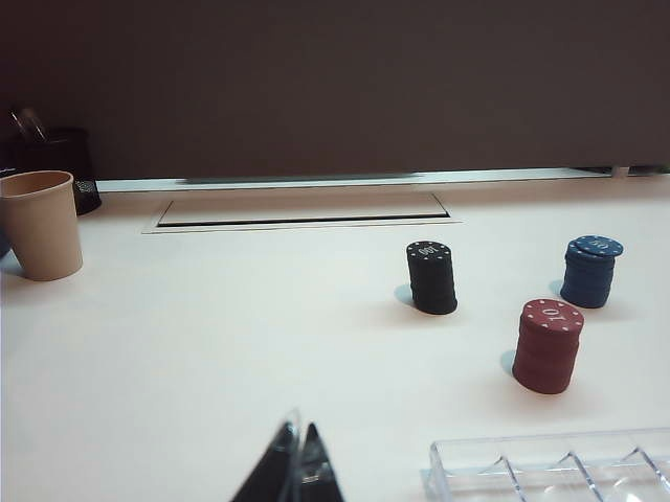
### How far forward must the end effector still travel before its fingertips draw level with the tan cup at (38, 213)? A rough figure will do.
33 centimeters.

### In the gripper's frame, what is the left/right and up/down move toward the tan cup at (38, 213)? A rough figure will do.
27 centimeters to the left / 10 centimeters down.

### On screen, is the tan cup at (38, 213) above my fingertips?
Yes.

